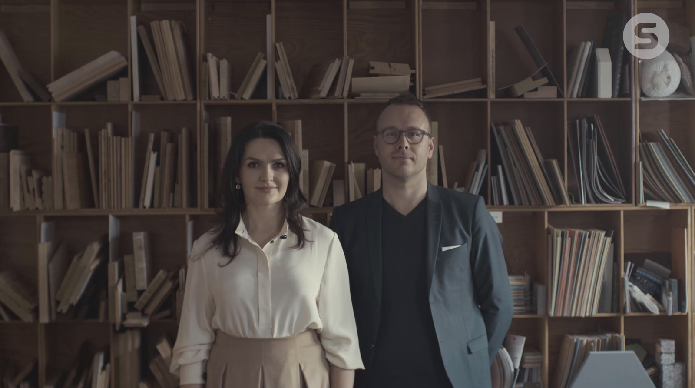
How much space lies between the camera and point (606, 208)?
2723 millimetres

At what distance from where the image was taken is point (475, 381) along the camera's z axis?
1.96m

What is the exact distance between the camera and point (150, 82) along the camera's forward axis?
2.93m

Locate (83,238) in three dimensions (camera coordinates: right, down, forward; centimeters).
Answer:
(-160, 27, 297)

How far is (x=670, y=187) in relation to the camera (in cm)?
274

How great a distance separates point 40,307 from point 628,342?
344 cm

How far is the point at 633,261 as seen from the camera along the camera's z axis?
9.93 feet

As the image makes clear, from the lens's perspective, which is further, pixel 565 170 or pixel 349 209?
pixel 565 170

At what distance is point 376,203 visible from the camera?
204 cm

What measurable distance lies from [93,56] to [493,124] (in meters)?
2.42

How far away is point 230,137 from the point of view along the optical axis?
2.76 m

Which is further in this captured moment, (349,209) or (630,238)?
(630,238)

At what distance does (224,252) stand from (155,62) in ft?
5.20

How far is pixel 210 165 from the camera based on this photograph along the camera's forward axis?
2.72 meters

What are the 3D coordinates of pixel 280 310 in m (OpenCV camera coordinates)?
(-0.21, 0.37, 1.57)

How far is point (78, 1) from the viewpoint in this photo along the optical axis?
115 inches

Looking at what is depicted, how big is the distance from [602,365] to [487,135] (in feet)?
4.52

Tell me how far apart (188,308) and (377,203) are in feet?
2.80

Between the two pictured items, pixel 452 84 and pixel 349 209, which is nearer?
pixel 349 209

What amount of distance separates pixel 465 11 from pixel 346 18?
2.41ft

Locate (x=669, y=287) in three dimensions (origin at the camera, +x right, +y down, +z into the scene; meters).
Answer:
(1.82, 0.53, 2.76)
